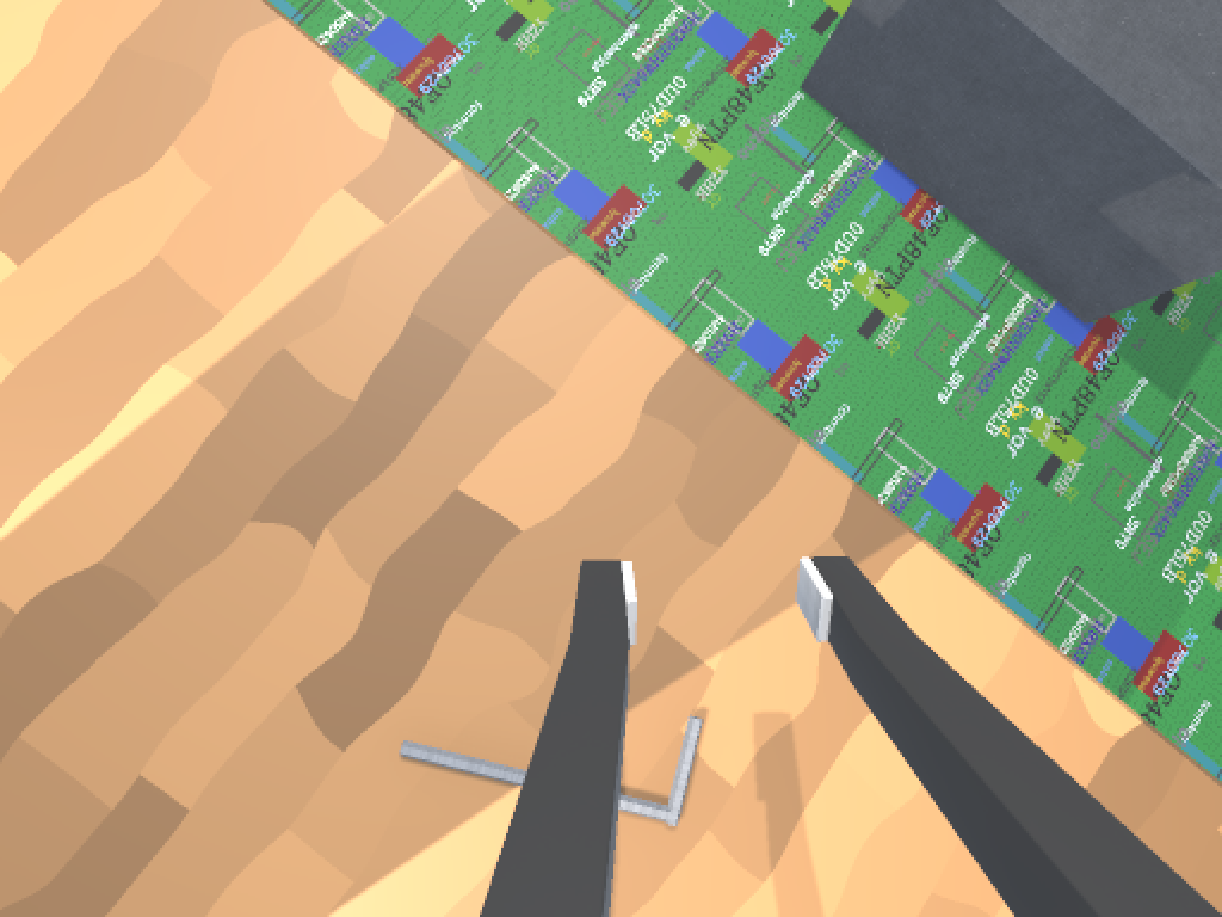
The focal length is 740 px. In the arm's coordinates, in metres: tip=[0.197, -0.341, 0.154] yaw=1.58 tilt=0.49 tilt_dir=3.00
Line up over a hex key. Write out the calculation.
Hex key: pixel (516, 774)
Going straight down, the gripper lands at: (664, 572)
Gap right in the picture ~ -0.041 m
Gap up in the picture ~ -0.053 m
Picture right, in the arm's axes = (cos(yaw), sin(yaw)) = (cos(1.58), sin(1.58)) = (-0.009, 1.000)
Picture up, in the arm's axes = (-sin(yaw), cos(yaw)) = (-1.000, -0.009)
Move = gap right * picture right + gap up * picture up = -0.041 * (-0.009, 1.000) + (-0.053) * (-1.000, -0.009) = (0.053, -0.041) m
Target = tip + move = (0.197, -0.341) + (0.053, -0.041) = (0.250, -0.382) m
Length of the move = sqrt(0.053**2 + (-0.041)**2) = 0.067 m
Already lined up (within 0.02 m)? 0.067 >= 0.02, so no
